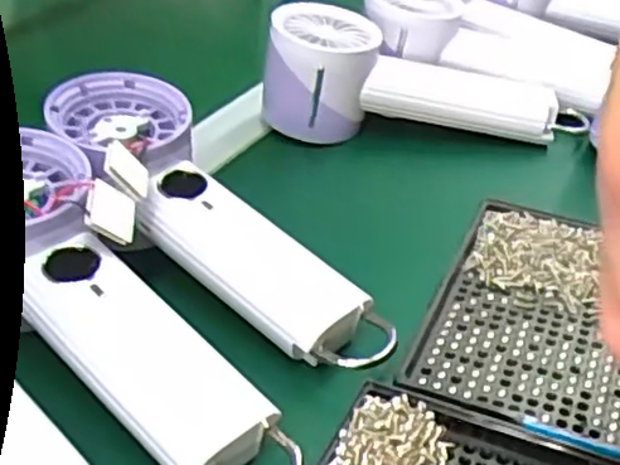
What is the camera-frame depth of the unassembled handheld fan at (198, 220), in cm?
34.3
